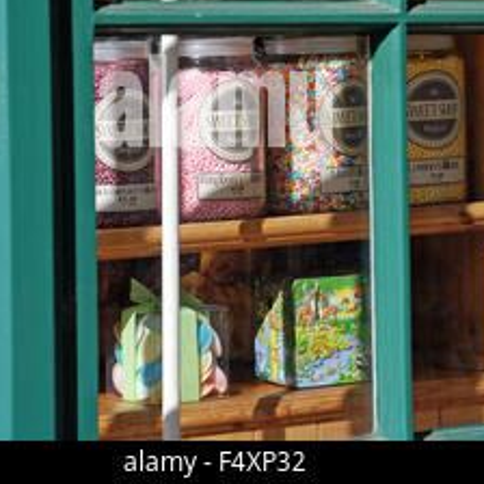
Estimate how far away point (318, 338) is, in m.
3.186
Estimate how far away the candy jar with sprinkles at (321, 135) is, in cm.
316.2
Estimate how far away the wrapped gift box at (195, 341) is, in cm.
308.7
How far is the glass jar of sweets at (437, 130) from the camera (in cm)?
320.7
